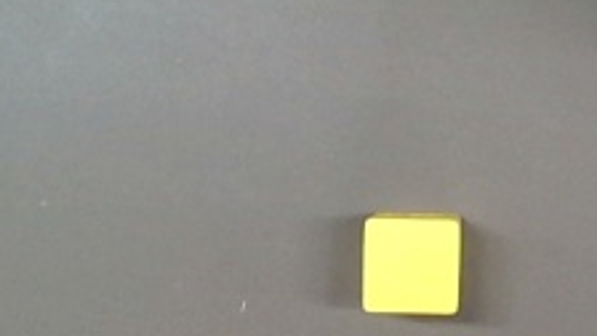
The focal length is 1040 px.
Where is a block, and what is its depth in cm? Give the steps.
Position in the image: (411, 268)
Edge pixels: (413, 214), (413, 313)
Size in pixels = 313 - 214 = 99 px
Physical size ≈ 5.1 cm
Depth = focal length · physical size / size in pixels = 1040 · 5.1 / 99 = 53.6 cm
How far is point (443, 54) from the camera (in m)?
0.574
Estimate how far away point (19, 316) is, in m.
0.599
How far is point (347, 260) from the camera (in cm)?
58.5
